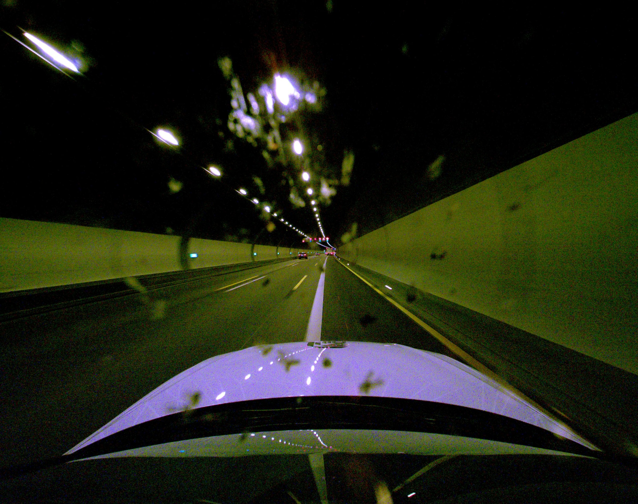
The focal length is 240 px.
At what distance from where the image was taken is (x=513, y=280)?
470cm

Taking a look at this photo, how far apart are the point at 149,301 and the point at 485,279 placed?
10.0m

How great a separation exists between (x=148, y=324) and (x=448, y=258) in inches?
320

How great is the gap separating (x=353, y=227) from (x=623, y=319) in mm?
24008

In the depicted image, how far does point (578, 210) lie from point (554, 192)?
48 cm

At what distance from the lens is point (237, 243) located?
3420 cm

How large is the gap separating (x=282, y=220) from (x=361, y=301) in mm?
38364

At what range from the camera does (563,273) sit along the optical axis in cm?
375

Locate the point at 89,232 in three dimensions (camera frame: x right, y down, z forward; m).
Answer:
(-12.71, -0.98, 12.97)

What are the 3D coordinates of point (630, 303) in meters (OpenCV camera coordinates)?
(3.70, 0.62, 2.87)

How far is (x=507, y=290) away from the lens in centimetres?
477

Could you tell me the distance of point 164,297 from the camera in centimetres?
894

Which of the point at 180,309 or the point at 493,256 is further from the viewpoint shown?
the point at 180,309

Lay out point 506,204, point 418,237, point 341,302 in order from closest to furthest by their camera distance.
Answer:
point 506,204 → point 341,302 → point 418,237

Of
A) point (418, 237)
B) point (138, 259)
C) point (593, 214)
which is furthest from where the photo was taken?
point (138, 259)

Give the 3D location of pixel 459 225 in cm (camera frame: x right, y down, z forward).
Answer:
(380, -70, 668)

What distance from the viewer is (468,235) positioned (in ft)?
20.6

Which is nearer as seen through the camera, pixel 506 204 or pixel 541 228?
pixel 541 228

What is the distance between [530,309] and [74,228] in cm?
1828

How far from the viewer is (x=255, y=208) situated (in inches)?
1190

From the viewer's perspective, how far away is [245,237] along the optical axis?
36.3 meters

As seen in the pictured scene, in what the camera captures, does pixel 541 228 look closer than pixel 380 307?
Yes

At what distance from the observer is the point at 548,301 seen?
391 centimetres
